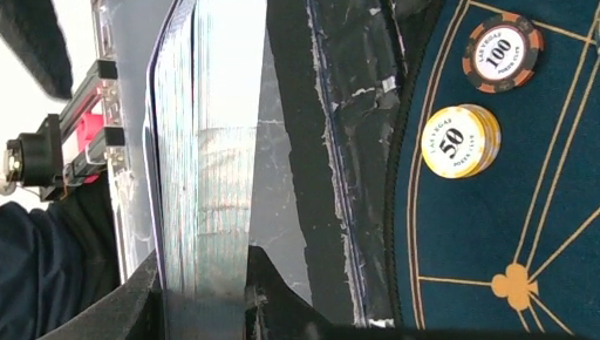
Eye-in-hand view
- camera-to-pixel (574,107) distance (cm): 26.2
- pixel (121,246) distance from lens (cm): 76.2
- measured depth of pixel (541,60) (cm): 27.4
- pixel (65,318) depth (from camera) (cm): 97.9
